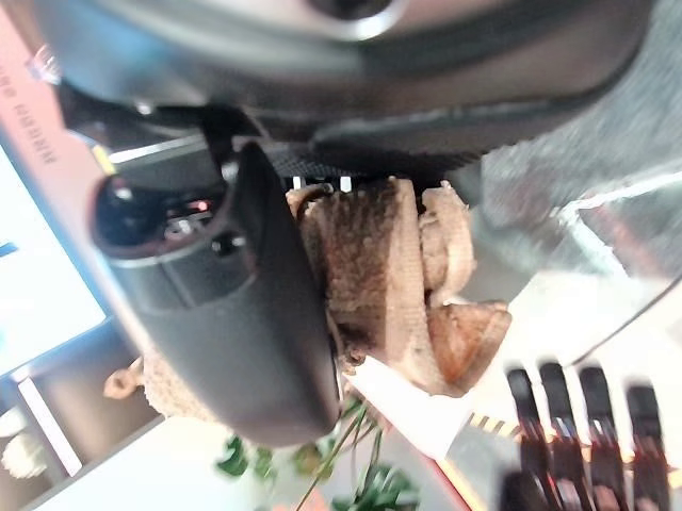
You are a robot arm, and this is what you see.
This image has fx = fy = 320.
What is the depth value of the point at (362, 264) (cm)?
I'd estimate 9.3cm.
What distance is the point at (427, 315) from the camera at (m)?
About 0.105m from the camera.
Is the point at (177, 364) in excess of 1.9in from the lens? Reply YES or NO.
YES.
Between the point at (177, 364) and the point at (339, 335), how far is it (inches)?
About 1.8in.
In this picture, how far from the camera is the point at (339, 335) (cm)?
10.3cm.
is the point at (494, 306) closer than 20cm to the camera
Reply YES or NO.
YES.
